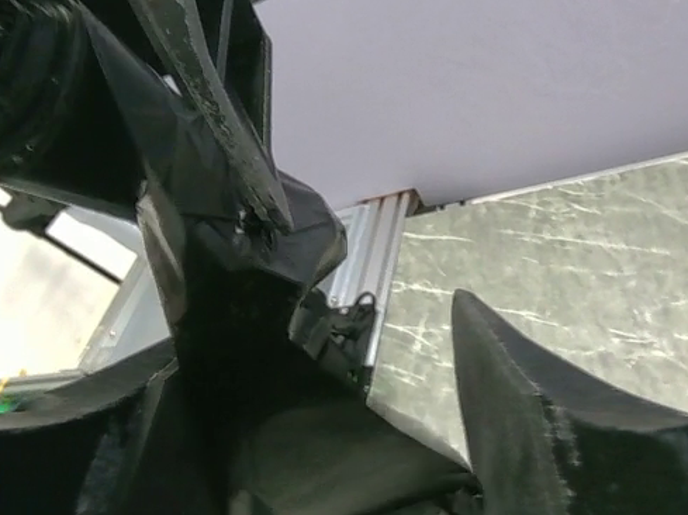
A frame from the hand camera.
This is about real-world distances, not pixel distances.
Q: How distant is pixel (463, 211) from pixel (519, 196)? Reply in plain English.
A: Approximately 75 mm.
Q: Determine the additional camera distance of pixel (428, 356) over pixel (41, 418). Reply in plain English.
A: The gap is 534 mm.
Q: Looking at this photo, what's the depth of pixel (577, 421)? Reply in plain English.
A: 62 mm from the camera.
